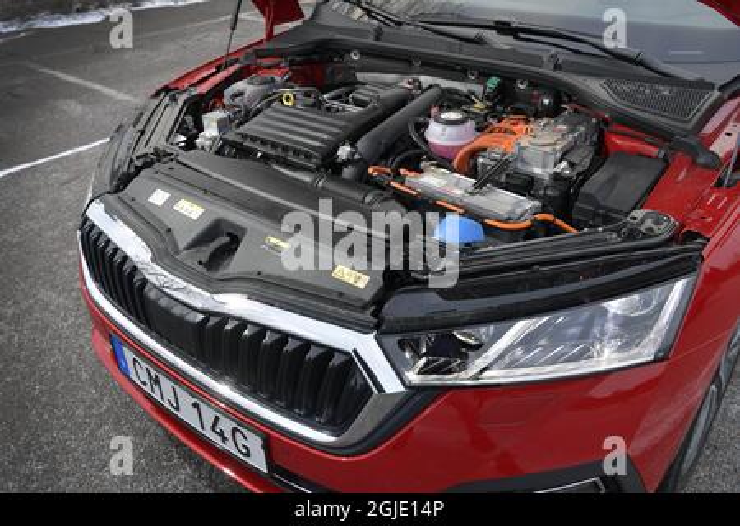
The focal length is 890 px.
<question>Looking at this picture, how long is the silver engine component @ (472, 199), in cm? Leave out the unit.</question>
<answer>28.9</answer>
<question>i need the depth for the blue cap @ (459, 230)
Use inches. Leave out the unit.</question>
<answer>70.3</answer>
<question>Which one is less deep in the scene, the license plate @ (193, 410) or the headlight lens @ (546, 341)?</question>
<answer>headlight lens</answer>
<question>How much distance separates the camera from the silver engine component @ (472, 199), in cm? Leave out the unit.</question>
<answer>191.3</answer>
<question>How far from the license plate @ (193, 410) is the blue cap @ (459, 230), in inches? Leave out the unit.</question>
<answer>25.7</answer>
